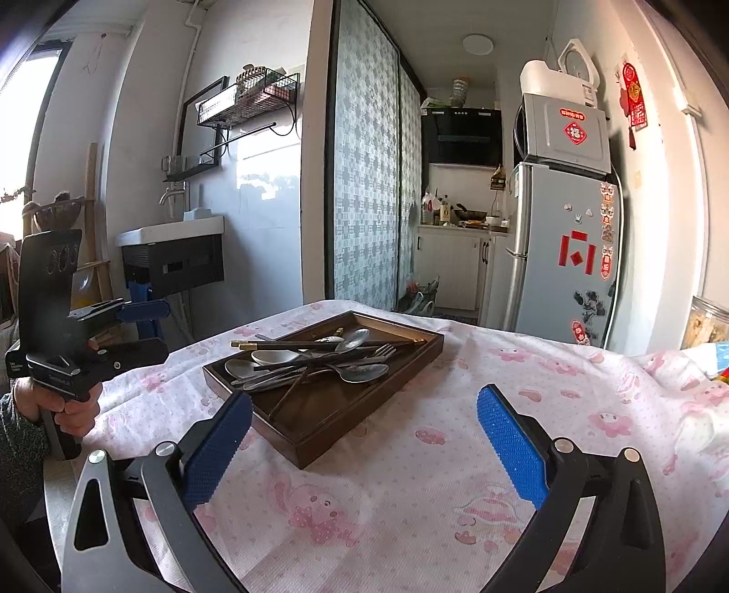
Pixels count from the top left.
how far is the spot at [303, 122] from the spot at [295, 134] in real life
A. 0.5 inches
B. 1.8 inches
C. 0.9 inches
B.
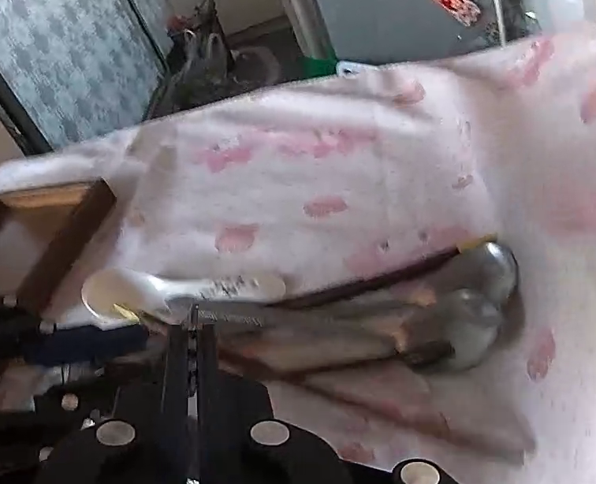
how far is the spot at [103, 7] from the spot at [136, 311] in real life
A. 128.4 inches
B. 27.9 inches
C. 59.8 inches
C.
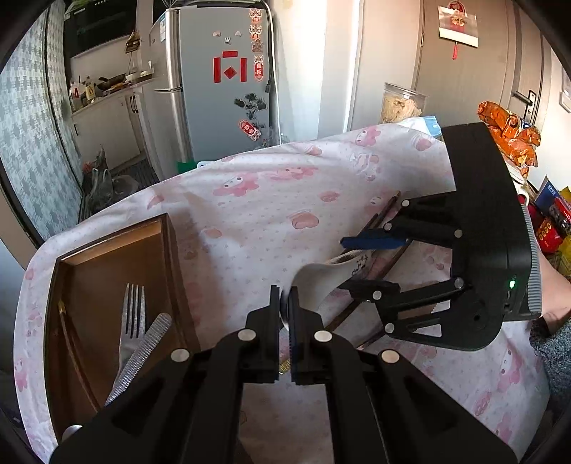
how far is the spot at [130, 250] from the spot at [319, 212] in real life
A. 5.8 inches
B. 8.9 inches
B.
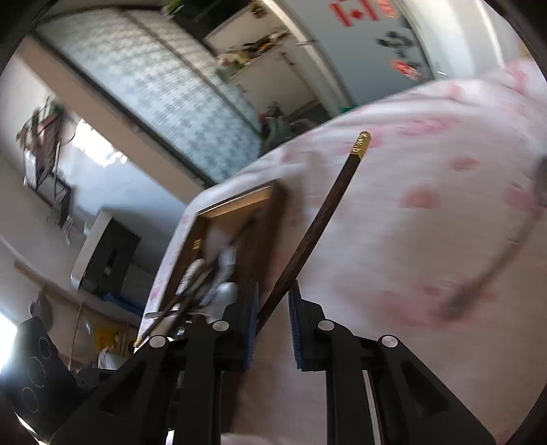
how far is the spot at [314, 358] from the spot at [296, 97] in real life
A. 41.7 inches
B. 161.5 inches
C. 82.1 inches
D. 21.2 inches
C.
